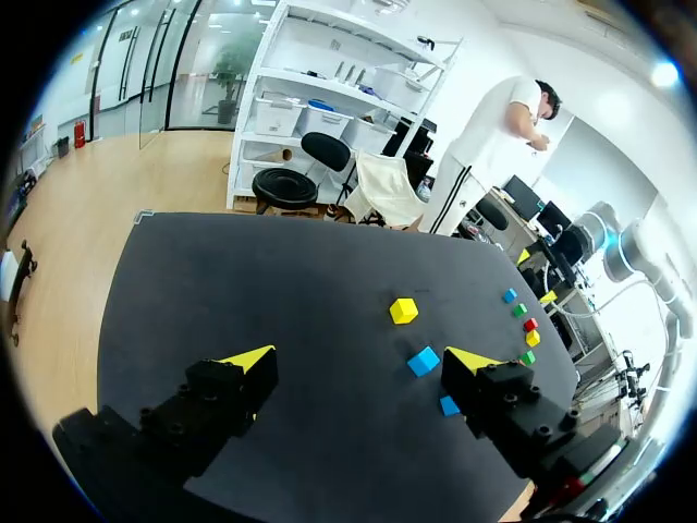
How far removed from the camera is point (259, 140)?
3.754 ft

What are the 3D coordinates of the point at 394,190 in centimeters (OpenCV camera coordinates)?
(23.9, -50.9, 146.5)

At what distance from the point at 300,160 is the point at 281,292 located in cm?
144.8

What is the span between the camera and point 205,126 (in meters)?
2.17

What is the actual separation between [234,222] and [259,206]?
780 millimetres

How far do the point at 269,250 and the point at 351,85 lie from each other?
1365 millimetres

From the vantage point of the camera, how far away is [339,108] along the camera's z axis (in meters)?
1.53

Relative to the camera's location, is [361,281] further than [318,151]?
No

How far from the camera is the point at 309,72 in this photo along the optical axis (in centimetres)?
114.9

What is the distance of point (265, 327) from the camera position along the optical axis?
0.27m

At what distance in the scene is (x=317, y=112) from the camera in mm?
1132

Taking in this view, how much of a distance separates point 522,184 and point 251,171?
11.088 ft

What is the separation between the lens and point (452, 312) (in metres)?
0.44

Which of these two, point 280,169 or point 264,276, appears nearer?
point 264,276

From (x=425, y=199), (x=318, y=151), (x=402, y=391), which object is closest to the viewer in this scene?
(x=402, y=391)

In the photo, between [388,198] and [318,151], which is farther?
[388,198]

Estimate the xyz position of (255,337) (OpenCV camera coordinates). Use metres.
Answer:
(-0.129, 0.088, 0.255)

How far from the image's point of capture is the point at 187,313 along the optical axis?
0.23m

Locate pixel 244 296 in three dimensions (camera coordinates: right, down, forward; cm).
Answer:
(-15.7, 4.2, 28.5)

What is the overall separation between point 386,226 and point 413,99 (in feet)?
3.02

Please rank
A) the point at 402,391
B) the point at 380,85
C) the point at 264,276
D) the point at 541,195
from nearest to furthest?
1. the point at 402,391
2. the point at 264,276
3. the point at 380,85
4. the point at 541,195

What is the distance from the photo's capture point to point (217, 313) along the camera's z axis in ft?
0.82

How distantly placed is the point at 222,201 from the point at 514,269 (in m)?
1.86
